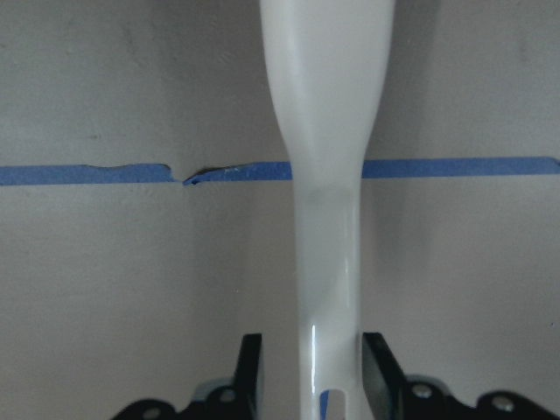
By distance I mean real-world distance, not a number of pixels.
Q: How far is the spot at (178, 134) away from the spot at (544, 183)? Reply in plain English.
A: A string stretched from the spot at (178, 134) to the spot at (544, 183) would measure 184 mm.
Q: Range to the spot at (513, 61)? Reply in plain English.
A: The z-distance from the camera to the spot at (513, 61) is 173 mm.
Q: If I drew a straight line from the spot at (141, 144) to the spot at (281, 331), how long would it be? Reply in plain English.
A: Measured in 3D, the distance from the spot at (141, 144) to the spot at (281, 331) is 142 mm.
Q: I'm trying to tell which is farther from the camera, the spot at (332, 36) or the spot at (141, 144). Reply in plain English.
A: Of the two, the spot at (332, 36) and the spot at (141, 144), the farther is the spot at (141, 144).
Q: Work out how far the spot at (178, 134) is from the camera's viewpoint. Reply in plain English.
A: Measured from the camera, the spot at (178, 134) is 183 mm away.
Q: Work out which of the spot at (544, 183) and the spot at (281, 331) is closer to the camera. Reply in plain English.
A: Of the two, the spot at (544, 183) and the spot at (281, 331), the one nearest the camera is the spot at (544, 183).
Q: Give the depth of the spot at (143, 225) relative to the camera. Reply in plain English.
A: From where the picture was taken, the spot at (143, 225) is about 208 mm away.
